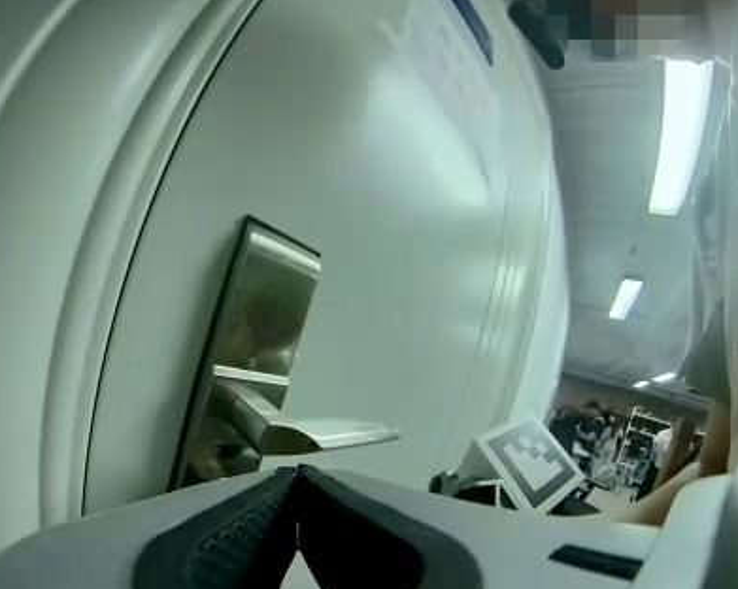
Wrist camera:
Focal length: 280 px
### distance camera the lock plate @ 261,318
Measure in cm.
~18.2 cm

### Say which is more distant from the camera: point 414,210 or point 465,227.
Point 465,227

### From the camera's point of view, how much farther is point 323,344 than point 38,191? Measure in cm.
~17.4 cm

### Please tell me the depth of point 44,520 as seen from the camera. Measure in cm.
~6.6 cm

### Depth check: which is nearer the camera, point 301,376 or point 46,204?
Point 46,204

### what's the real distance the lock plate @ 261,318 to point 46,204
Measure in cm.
~14.2 cm

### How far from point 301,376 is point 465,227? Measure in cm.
~35.1 cm

